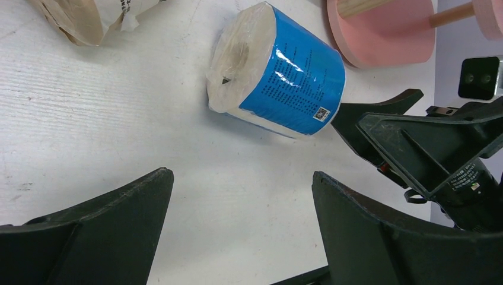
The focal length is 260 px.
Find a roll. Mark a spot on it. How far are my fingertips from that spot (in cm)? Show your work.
Where the fingertips would meet: pixel (241, 175), depth ≈ 14.9 cm
Roll: pixel (276, 74), depth ≈ 20.8 cm
Ahead = object depth − fingertip depth = 20.8 − 14.9 = 5.9 cm
Right of the fingertips ≈ 2.7 cm
Down from the fingertips ≈ -7.5 cm
Straight-line distance = √(ahead² + right² + down²) = √(5.9² + 2.7² + (-7.5)²) = 9.9 cm
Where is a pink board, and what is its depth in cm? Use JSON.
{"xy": [385, 37], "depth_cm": 46.4}
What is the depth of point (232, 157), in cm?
30.5
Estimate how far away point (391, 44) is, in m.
0.478
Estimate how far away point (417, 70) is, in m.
0.615
